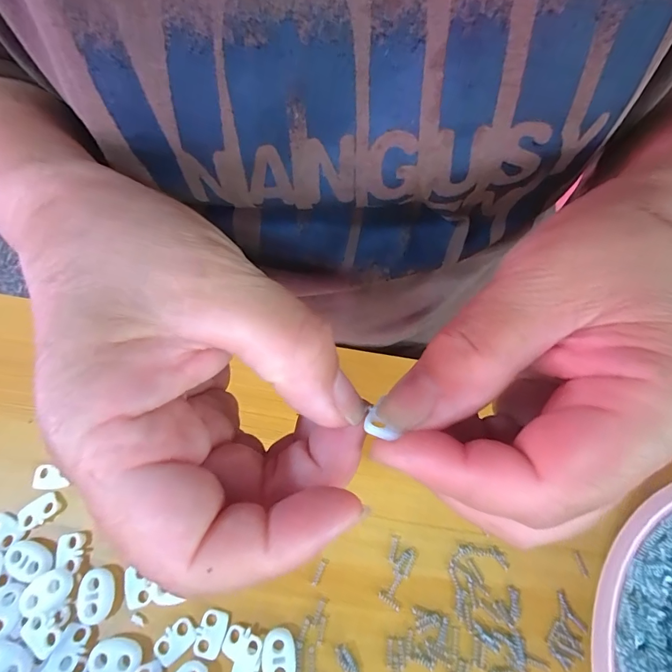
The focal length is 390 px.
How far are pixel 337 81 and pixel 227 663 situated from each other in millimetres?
255

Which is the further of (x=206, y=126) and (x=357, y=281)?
(x=357, y=281)

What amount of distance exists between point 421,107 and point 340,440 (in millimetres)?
127

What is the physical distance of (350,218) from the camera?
200 millimetres

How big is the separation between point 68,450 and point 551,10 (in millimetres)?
186

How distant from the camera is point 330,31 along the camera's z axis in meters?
0.137

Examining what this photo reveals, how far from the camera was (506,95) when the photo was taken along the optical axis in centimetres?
14.2

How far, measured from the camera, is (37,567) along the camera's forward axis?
0.184 metres

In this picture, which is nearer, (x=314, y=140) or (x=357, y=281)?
(x=314, y=140)

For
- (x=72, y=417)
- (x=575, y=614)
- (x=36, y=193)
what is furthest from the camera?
(x=575, y=614)

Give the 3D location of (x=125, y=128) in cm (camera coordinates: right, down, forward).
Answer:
(-8.2, -8.0, 15.0)

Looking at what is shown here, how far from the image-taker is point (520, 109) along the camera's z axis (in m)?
0.145

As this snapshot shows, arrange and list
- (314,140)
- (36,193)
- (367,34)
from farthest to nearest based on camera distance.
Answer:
(314,140) > (367,34) > (36,193)

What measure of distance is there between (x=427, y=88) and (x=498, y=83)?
0.081 ft

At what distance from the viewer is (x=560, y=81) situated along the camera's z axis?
0.454 ft

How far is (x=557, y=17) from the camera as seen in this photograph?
5.00 inches

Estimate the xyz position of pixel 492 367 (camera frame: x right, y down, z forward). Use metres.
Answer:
(0.040, 0.008, 0.099)

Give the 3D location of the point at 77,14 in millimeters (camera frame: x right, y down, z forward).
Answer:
(-83, -104, 125)

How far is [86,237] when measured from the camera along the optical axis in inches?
3.75

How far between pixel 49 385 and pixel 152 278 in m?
0.031

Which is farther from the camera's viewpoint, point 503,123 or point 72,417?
point 503,123

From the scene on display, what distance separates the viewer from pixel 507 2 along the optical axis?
128 mm

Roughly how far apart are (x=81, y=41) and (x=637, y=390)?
0.192m
